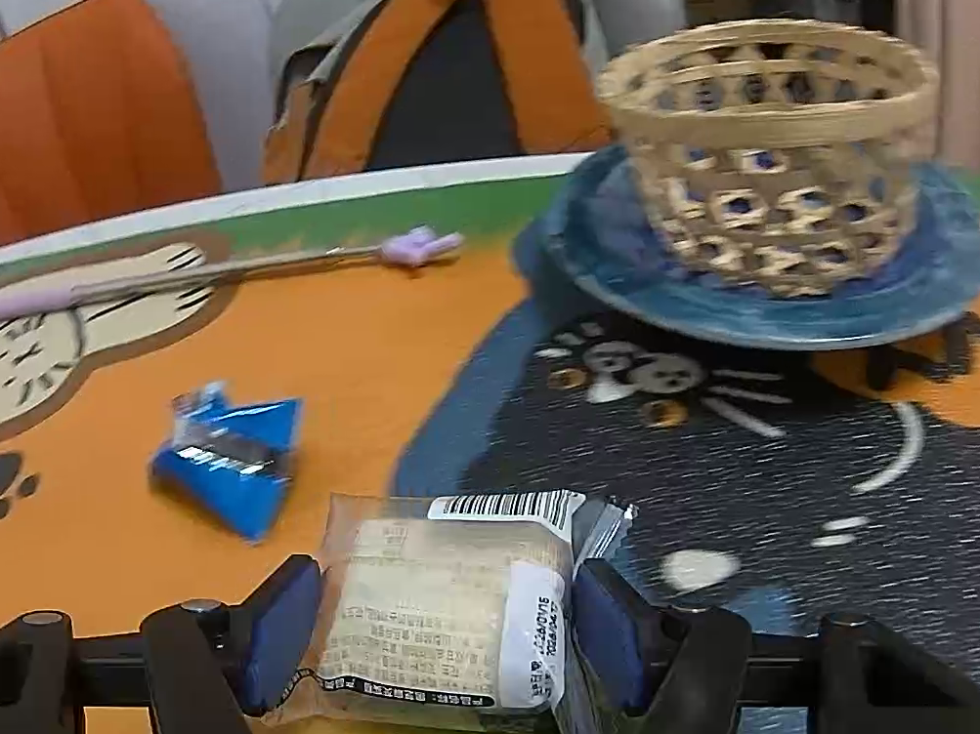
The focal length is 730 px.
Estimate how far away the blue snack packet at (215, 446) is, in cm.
22.4
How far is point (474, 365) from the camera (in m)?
0.25
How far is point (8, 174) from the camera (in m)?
0.92
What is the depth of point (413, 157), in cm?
58.9
